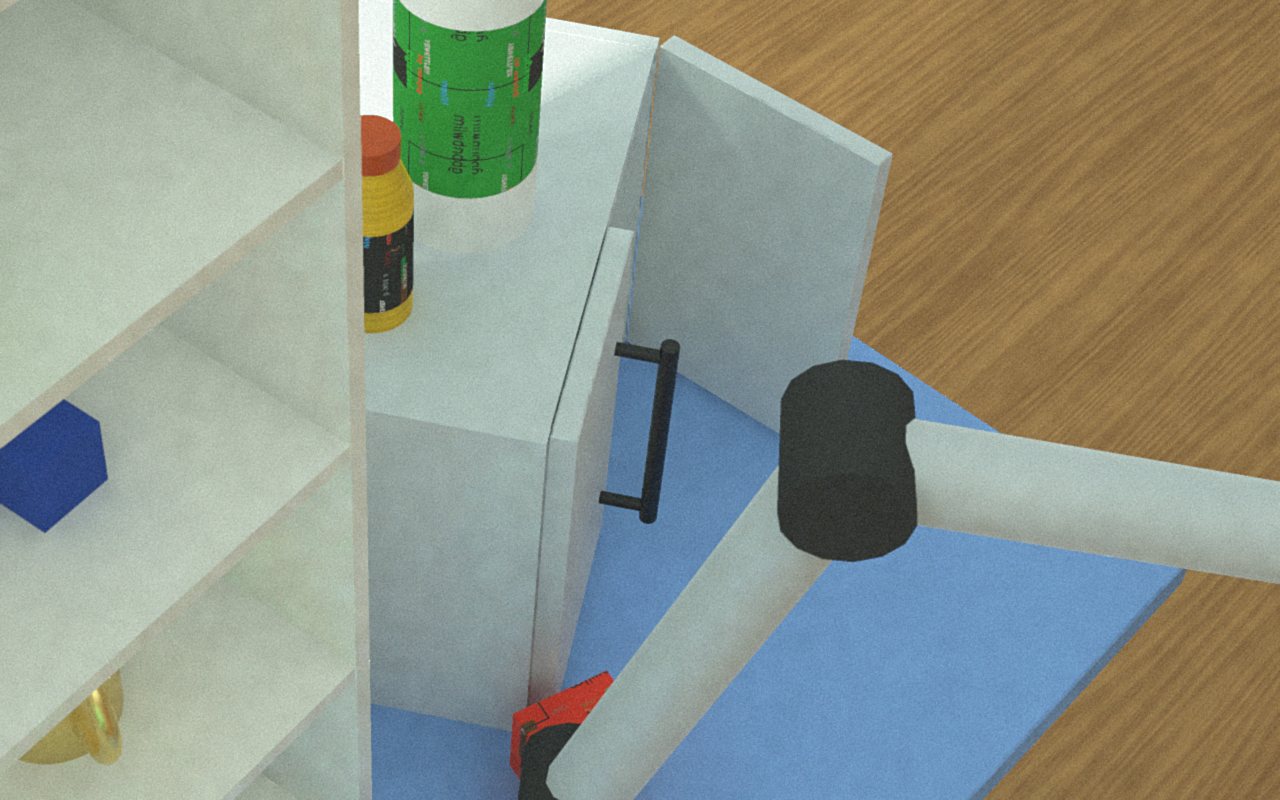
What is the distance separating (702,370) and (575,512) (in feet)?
1.034

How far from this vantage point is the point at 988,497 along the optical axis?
92.2 cm

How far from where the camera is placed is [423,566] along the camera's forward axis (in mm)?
1192

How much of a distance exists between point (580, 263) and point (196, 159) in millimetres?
370

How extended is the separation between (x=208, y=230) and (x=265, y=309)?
0.133m

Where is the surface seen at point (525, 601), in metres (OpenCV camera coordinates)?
(-0.061, 0.108, 1.198)

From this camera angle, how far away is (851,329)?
1.370 metres

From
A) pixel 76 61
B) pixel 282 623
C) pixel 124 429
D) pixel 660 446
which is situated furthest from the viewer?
pixel 660 446

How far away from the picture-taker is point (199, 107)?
862mm

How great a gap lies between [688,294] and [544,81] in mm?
207

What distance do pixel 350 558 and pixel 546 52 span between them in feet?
1.277

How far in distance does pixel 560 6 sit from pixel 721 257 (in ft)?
5.963

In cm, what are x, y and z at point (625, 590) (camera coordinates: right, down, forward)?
(-0.9, 11.6, 136.7)

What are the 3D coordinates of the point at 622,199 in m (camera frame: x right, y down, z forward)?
(-0.011, -0.126, 1.400)

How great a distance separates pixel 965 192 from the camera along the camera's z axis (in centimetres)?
295.0

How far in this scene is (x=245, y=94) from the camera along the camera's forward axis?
862mm

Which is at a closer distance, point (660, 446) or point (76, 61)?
point (76, 61)

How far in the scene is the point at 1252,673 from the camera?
97.05 inches

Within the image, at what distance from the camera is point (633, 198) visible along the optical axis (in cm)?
139.8

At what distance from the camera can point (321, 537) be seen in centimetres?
104.0

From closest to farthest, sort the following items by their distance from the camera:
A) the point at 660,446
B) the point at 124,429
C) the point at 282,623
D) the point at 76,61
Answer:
1. the point at 76,61
2. the point at 124,429
3. the point at 282,623
4. the point at 660,446

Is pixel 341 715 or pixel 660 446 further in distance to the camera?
pixel 660 446

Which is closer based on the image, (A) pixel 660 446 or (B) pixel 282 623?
(B) pixel 282 623
